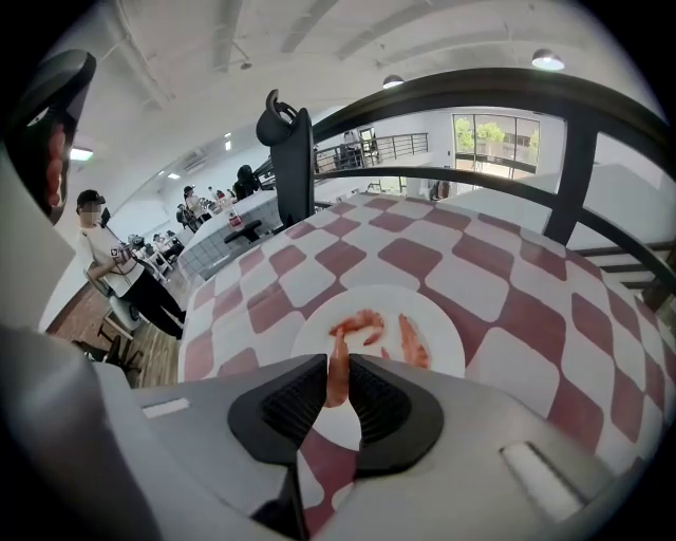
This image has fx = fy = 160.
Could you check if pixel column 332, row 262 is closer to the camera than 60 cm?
yes
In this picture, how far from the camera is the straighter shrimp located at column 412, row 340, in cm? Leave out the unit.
12.8
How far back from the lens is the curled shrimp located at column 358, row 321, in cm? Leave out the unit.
15.8
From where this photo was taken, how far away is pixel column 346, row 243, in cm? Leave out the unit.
28.0
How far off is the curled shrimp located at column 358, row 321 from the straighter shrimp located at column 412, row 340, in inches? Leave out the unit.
2.2
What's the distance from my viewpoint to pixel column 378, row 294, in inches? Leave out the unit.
6.7
